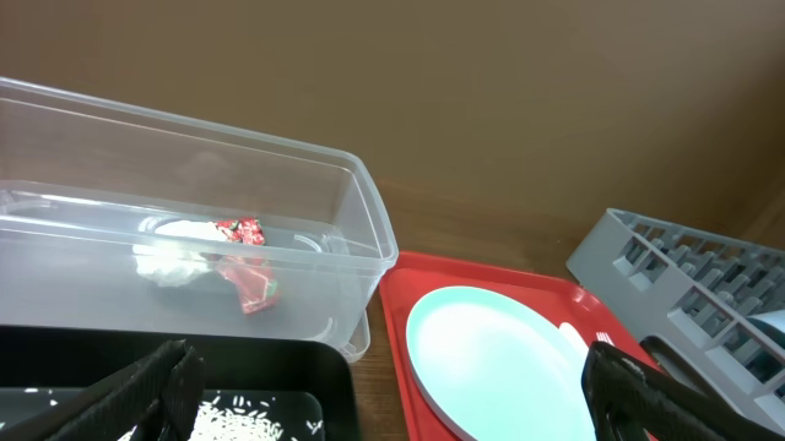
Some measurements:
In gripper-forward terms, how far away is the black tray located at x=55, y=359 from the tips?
92mm
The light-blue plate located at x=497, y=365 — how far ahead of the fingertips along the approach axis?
193mm
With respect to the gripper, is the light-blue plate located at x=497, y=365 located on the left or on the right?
right
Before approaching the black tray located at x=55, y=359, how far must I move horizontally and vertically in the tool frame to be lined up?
left 188mm; down 93mm
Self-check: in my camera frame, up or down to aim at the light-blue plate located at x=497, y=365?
down
